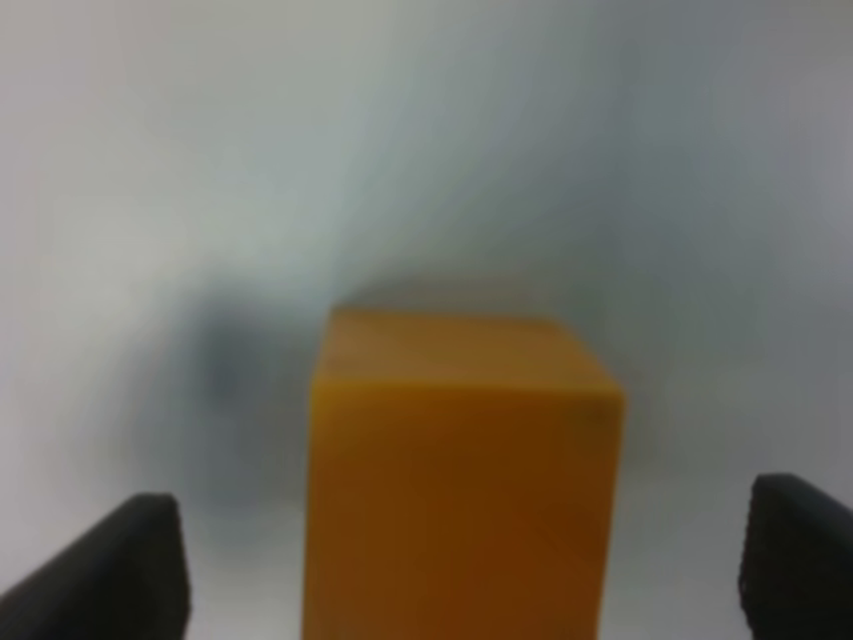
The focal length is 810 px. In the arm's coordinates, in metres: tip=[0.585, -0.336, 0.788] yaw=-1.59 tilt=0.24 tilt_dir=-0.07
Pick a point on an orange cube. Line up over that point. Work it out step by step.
Orange cube: at (467, 434)
Going straight down, the gripper lands at: (446, 523)
Offset right in the image ~ 0.002 m
Offset up in the image ~ 0.017 m
Image right, in the arm's axes = (cos(yaw), sin(yaw)) = (cos(-1.59), sin(-1.59)) = (-0.019, -1.000)
Image up, in the arm's axes = (-sin(yaw), cos(yaw)) = (1.000, -0.019)
Move = offset right * image right + offset up * image up = 0.002 * (-0.019, -1.000) + 0.017 * (1.000, -0.019) = (0.017, -0.002) m
New position = tip + move = (0.585, -0.336) + (0.017, -0.002) = (0.602, -0.338) m
Distance to move = sqrt(0.017**2 + (-0.002)**2) = 0.017 m
Lined up before the move (within 0.02 m)? 0.017 < 0.02, so yes
